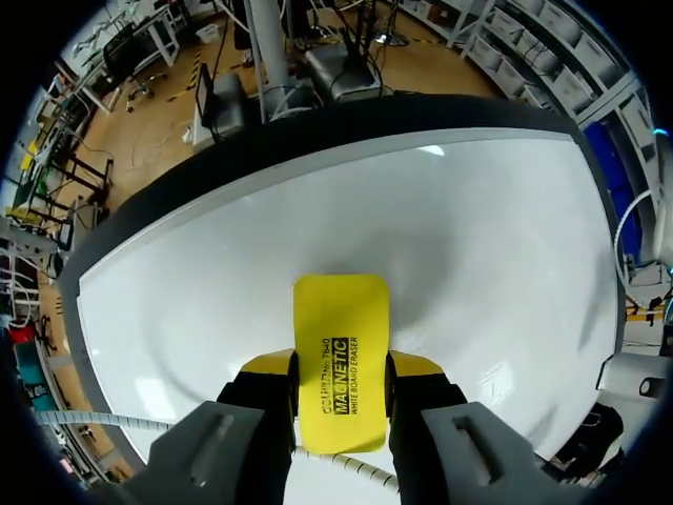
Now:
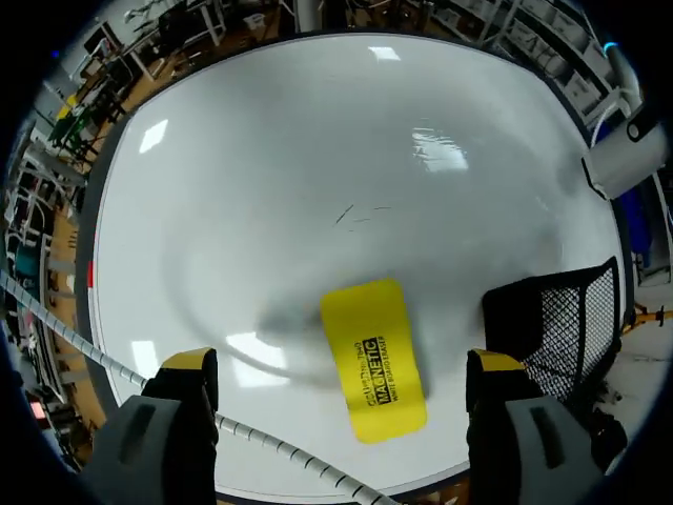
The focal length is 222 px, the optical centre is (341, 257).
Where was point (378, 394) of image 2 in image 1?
moved
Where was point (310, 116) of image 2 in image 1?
hidden
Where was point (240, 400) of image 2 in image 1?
out of view
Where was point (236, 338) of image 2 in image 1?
out of view
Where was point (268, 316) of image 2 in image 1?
out of view
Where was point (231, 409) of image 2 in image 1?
out of view
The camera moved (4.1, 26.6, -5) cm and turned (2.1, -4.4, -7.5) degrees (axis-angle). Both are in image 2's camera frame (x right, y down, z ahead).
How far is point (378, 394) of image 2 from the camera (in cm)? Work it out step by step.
Match in image 1: it moved, so can't triangulate
Depth by eye: about 11.7 cm
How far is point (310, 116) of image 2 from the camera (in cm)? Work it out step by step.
Match in image 1: hidden, so can't triangulate
Depth by eye: about 17.7 cm
